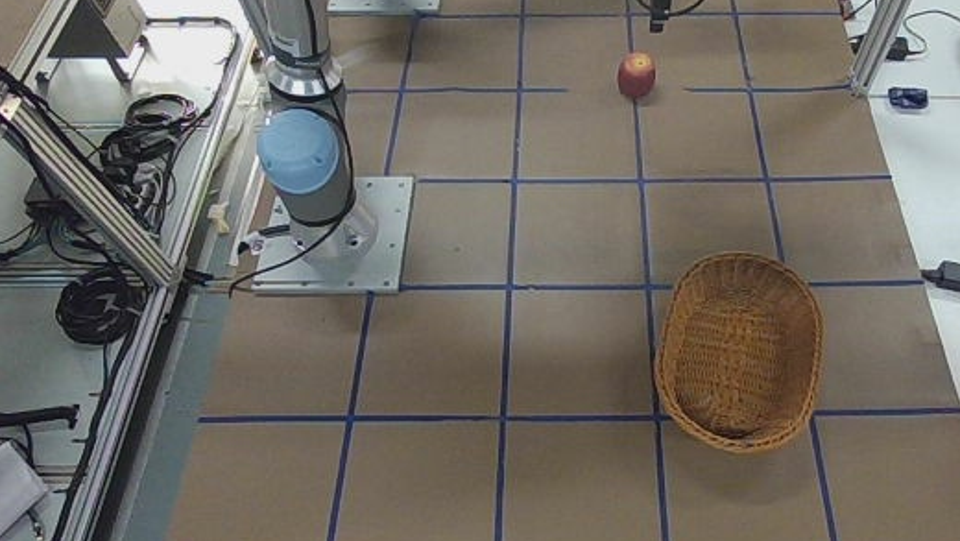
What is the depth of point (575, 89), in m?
1.421
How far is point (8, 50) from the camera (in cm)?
144.3
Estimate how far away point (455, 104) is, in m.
1.399
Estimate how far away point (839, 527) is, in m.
0.976
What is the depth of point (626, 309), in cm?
115.9
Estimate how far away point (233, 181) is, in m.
2.327
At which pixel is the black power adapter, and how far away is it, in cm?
(955, 277), 125.3 cm
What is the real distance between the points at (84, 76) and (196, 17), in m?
0.436
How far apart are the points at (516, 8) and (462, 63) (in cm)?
21.7
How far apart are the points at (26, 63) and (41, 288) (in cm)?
76.9
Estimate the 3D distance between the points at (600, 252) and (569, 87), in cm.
42.1
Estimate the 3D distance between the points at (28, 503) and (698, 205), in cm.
168.3
